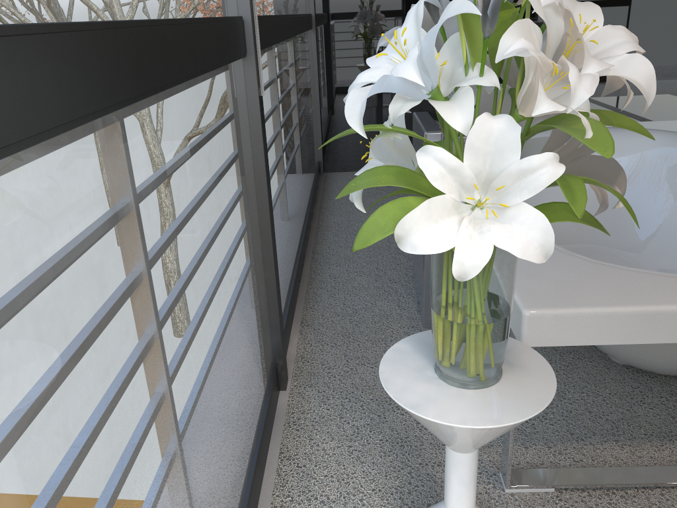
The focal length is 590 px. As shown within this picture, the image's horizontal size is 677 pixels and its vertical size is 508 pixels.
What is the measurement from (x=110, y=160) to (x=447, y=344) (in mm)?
2812

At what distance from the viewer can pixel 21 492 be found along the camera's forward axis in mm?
1810

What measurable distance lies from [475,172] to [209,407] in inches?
83.1

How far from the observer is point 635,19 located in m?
3.86

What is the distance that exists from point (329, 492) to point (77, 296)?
0.99 metres

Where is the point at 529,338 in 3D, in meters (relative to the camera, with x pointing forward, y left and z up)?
(1.20, -0.39, -0.19)

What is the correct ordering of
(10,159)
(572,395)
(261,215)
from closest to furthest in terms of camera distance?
(261,215)
(572,395)
(10,159)

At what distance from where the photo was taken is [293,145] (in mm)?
3683

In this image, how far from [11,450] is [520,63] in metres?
1.89

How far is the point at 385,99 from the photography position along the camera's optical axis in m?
4.09

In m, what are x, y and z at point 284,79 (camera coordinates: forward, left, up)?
(3.54, 0.33, 1.02)

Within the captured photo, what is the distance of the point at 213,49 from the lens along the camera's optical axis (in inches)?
43.5

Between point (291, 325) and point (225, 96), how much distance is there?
4.79 meters

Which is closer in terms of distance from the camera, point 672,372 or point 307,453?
point 307,453

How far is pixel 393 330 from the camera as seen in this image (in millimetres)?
2132

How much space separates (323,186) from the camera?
12.9 feet

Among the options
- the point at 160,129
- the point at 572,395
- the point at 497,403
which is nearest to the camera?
the point at 497,403

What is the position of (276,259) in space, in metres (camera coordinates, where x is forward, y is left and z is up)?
(1.69, 0.18, -0.03)

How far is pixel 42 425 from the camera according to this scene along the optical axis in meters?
1.81

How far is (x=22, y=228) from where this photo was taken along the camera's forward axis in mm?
1846

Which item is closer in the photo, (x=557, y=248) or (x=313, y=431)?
(x=557, y=248)

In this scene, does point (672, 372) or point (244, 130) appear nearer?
point (672, 372)

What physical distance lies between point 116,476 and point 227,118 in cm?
195
